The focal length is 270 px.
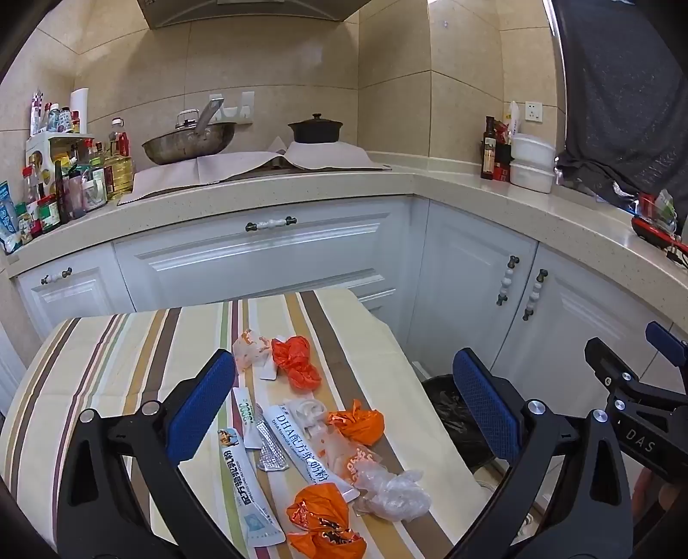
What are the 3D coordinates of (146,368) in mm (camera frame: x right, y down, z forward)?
(-322, 146, 322)

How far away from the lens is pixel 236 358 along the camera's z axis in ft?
1.150

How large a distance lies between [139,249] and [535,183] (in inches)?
46.02

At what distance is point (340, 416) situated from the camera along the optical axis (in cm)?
26.4

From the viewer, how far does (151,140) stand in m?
0.518

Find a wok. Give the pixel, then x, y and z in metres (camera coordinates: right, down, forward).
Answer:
(188, 143), at (-0.423, -0.363, 0.560)

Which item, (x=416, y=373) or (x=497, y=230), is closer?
(x=497, y=230)

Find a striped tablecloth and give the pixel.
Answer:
[107,379]

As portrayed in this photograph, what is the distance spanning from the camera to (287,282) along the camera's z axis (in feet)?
2.240

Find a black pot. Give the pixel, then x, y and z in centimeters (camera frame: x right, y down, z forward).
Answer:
[315, 129], at (-9.7, -48.5, 76.6)

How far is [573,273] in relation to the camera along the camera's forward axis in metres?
0.363

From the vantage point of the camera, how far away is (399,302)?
912mm

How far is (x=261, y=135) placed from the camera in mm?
962

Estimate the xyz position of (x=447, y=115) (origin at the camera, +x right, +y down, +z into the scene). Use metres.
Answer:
(0.349, -0.558, 0.741)

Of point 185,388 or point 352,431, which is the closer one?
point 185,388

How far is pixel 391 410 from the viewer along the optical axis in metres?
0.296

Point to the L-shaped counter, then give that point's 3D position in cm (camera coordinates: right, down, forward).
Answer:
[301,189], at (-10.0, -20.0, 57.1)

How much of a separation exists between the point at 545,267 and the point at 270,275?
2.067ft

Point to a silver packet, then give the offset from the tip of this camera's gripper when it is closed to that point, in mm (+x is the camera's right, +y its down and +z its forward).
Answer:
[269, 447], offset (-80, 144, 101)

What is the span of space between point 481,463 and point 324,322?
45.3 centimetres

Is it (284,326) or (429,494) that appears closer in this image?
(429,494)

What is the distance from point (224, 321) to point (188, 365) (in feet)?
0.395
